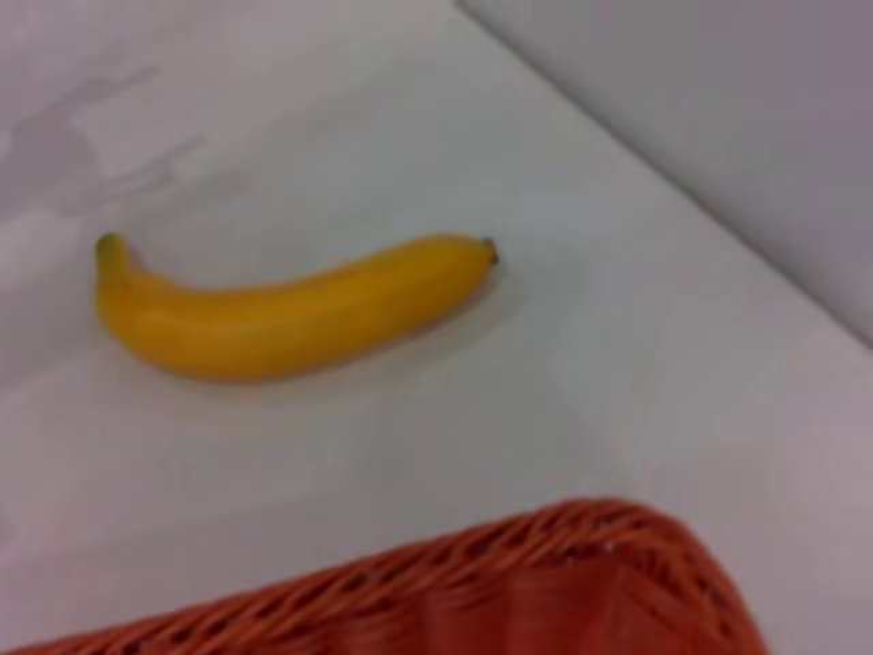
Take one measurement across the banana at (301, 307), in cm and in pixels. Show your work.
Real size: about 16.1 cm
Edges: (96, 307), (457, 308)
Size in pixels = sqrt((457 - 96)^2 + (308 - 307)^2) = 361 px
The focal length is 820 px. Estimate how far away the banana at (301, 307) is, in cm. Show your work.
Distance from the camera = focal length * real size / size in pixels = 820 * 16.1 / 361 = 36.6 cm
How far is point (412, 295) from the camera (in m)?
0.365
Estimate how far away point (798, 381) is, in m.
0.368
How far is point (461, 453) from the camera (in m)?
0.351
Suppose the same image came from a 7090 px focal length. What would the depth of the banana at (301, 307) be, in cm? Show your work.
Distance from the camera = focal length * real size / size in pixels = 7090 * 16.1 / 361 = 316.2 cm
